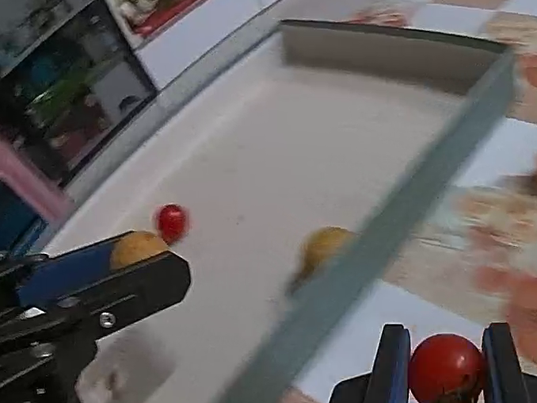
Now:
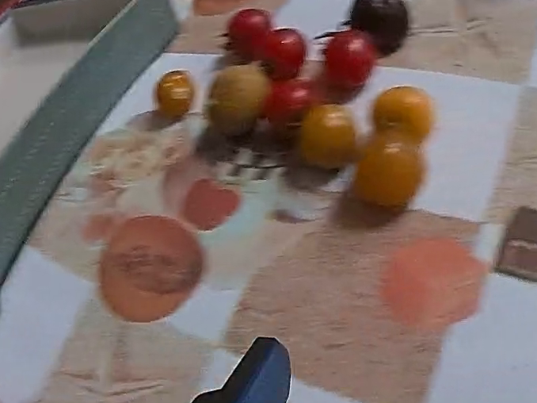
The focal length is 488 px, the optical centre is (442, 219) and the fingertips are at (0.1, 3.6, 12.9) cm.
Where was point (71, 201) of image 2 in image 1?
[445, 247]
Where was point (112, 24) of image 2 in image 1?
[486, 85]
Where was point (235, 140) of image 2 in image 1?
out of view
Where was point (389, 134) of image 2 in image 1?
out of view
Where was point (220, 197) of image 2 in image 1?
out of view
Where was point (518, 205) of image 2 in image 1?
out of view
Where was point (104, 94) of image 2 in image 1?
[469, 148]
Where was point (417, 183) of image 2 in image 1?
out of view
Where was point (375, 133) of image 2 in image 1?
out of view
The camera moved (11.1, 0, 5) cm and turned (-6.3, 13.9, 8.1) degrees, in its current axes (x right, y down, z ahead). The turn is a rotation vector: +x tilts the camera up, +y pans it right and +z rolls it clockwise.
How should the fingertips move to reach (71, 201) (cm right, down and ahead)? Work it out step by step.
In image 1: (445, 247)
Lens distortion: too large to triangulate
Depth ≈ 17.0 cm
Right of the camera ≈ -16.4 cm
Down from the camera ≈ -0.8 cm
Offset = (right, down, depth) - fingertips = (-16.4, -0.8, 17.0) - (0.1, 3.6, 12.9) = (-16.5, -4.4, 4.1) cm
Between the fingers? no
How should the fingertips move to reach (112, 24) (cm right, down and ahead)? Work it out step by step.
In image 1: (486, 85)
Lens distortion: too large to triangulate
Depth ≈ 18.0 cm
Right of the camera ≈ -15.8 cm
Down from the camera ≈ -9.3 cm
Offset = (right, down, depth) - fingertips = (-15.8, -9.3, 18.0) - (0.1, 3.6, 12.9) = (-15.9, -12.9, 5.1) cm
Between the fingers? no
